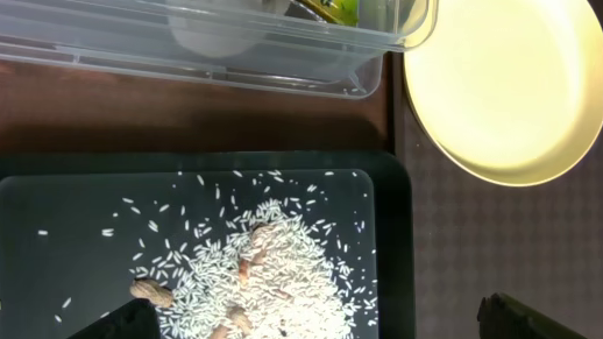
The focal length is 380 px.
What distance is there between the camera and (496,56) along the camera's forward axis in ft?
1.005

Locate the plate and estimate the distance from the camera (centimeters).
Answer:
(511,78), 30.7 centimeters

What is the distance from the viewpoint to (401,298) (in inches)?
10.29

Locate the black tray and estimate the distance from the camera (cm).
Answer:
(389, 265), 26.9 cm

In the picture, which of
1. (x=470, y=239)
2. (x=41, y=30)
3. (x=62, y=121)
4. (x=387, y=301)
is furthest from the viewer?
(x=470, y=239)

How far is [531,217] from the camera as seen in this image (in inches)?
12.00

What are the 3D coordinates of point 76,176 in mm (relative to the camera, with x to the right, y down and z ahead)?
(-142, 5, 243)

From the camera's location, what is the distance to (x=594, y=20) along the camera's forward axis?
301 millimetres

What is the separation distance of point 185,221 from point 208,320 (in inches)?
2.66

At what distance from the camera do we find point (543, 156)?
304mm

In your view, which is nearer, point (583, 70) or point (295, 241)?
point (295, 241)

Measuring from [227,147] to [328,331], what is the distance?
14.9cm

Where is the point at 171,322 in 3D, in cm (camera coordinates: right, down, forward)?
(-8.5, 10.0, 24.7)

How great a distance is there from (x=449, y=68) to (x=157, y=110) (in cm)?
22.1

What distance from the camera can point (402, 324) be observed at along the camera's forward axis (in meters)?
0.261

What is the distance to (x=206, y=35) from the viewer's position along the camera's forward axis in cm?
21.6

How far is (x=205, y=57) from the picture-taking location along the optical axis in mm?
248

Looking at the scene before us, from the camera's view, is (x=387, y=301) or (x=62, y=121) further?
(x=387, y=301)

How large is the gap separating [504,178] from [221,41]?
0.232 m

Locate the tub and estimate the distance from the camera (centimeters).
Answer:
(116, 42), 22.9 centimeters
